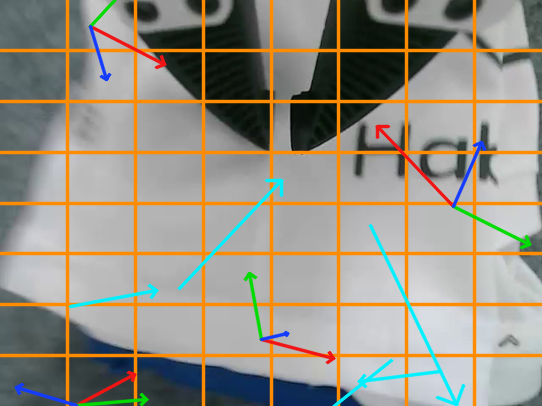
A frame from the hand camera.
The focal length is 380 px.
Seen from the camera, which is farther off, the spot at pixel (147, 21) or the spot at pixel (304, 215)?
spot at pixel (304, 215)
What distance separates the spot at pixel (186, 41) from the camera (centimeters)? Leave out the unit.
8.3
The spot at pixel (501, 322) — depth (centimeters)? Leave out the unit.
12.8
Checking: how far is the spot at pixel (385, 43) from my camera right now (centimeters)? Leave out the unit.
8.4
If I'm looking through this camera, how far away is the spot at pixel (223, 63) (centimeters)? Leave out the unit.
9.1
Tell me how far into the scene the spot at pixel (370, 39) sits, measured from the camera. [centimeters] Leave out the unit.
8.3
